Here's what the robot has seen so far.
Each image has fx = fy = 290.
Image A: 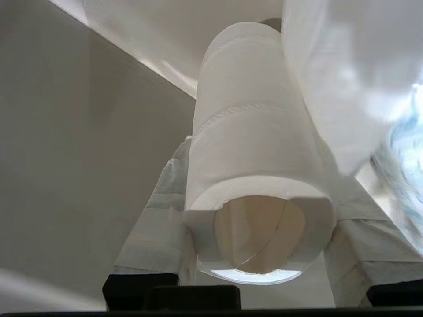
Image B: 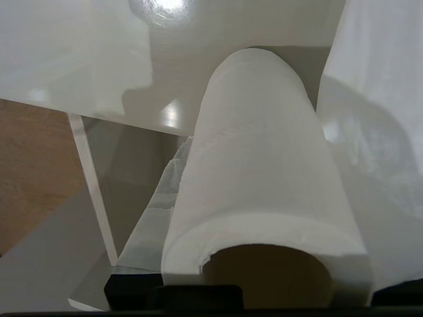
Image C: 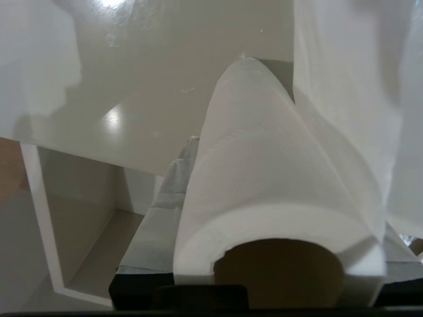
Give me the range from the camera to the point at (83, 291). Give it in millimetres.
349

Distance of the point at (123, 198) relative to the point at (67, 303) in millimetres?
164

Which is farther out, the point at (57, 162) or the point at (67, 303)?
point at (67, 303)

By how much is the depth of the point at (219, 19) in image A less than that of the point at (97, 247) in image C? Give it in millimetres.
204

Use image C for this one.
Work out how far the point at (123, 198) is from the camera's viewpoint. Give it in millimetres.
464

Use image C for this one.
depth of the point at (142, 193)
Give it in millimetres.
460

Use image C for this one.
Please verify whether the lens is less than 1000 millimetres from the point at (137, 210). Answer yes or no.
yes

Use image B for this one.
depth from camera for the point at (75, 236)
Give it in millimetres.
941

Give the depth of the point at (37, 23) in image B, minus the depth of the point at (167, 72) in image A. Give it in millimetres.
-40

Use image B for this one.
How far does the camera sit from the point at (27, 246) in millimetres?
900

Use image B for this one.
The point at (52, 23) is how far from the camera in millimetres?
178

